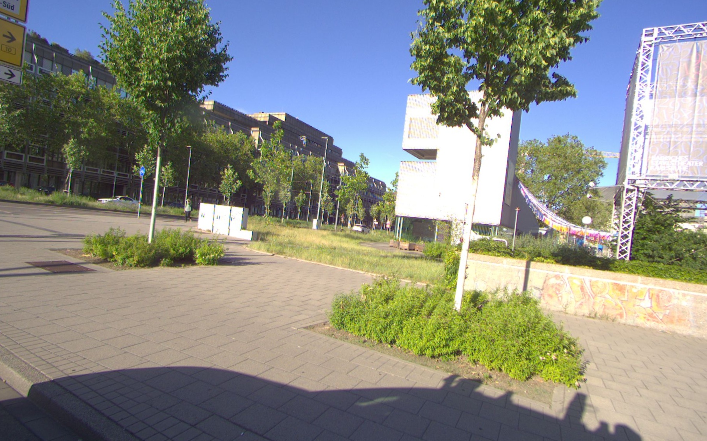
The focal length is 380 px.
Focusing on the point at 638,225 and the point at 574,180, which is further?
the point at 574,180

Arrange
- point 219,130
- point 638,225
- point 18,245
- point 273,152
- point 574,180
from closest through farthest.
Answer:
point 18,245 → point 638,225 → point 273,152 → point 574,180 → point 219,130

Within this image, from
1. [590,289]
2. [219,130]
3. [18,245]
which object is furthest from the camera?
[219,130]

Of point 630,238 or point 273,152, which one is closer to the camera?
point 630,238

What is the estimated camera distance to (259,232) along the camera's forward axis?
847 inches

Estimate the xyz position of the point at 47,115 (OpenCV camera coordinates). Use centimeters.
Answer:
(-3719, -1223, 4758)

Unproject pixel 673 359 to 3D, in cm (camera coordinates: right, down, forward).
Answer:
(442, 186, 519)

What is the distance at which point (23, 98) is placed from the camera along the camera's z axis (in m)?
48.7

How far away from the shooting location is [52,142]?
49719mm

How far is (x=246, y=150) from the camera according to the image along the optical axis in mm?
79494

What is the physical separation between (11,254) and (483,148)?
8.96 meters

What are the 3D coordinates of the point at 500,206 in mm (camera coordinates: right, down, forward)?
(12054, -1070, 31300)

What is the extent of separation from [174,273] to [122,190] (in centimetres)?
7174

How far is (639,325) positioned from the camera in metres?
7.19

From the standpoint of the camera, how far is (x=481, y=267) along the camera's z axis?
875cm

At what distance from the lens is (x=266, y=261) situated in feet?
34.0

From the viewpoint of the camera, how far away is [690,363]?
5.15 meters

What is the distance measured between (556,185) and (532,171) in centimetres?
757

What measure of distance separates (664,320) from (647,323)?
0.26m

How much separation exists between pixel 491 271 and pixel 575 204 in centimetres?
6611

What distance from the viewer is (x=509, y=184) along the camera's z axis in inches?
1278

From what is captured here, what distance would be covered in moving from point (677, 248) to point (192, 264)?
1448 cm

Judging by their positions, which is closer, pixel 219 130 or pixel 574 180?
pixel 574 180
